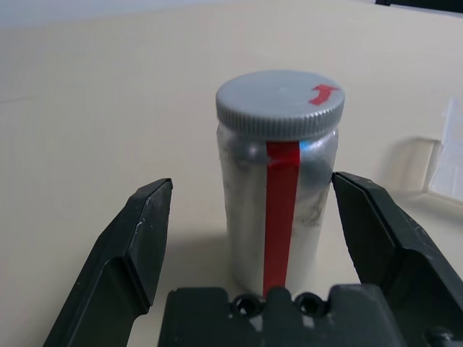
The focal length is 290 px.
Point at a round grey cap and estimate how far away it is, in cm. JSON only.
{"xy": [278, 105], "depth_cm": 9.8}
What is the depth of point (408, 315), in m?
0.077
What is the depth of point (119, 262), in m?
0.079
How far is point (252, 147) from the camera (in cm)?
10.1
